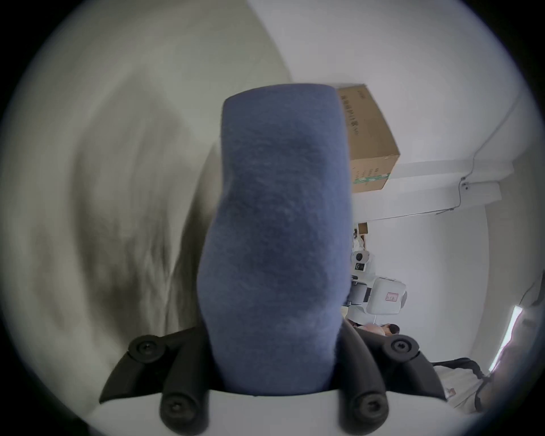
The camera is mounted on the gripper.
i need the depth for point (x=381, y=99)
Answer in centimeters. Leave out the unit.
84.3
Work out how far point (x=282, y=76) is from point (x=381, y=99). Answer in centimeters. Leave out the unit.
89.2
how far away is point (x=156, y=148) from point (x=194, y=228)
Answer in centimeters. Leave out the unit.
6.8
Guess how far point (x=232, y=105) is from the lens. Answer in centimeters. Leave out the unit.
5.3
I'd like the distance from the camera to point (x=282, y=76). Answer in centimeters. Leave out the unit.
57.5
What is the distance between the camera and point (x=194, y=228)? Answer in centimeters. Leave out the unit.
11.9
